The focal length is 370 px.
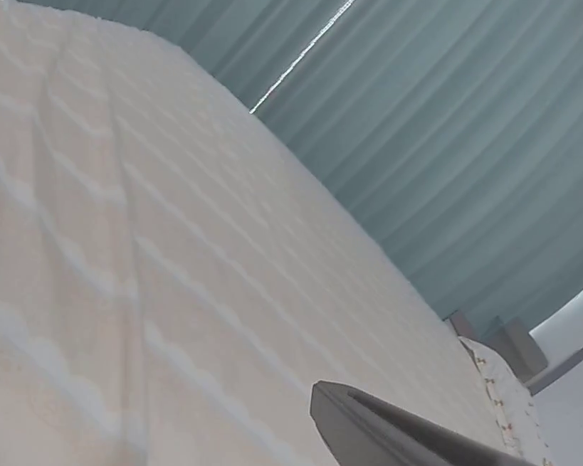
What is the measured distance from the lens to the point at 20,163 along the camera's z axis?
0.206 m

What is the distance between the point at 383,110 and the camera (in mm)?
1555

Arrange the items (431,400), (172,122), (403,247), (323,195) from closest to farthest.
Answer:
(172,122) < (431,400) < (323,195) < (403,247)

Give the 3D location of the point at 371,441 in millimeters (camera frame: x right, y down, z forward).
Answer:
(19, 43, 77)

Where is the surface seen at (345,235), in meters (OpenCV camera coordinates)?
(0.131, 0.006, 0.939)

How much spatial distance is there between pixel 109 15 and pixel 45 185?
168.1cm

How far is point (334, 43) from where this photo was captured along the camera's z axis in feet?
4.786

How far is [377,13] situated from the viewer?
1.416 meters

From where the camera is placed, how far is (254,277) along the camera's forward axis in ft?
1.284

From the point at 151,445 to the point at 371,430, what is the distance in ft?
0.471

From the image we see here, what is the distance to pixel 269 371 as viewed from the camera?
1.009 ft

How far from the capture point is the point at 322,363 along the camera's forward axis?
396 mm

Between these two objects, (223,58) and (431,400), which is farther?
(223,58)

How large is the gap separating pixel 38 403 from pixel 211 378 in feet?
0.417

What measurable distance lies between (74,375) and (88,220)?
0.405 feet

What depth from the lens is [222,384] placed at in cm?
24.9

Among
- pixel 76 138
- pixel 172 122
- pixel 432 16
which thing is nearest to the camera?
pixel 76 138

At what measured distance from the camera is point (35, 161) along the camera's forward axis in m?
0.216

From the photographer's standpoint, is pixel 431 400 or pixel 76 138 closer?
pixel 76 138

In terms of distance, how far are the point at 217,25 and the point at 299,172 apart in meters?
0.873

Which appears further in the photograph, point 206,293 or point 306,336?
point 306,336

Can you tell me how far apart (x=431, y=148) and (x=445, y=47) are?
0.411m

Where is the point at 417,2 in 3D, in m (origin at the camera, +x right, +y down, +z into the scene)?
(0.568, -0.886, 1.394)
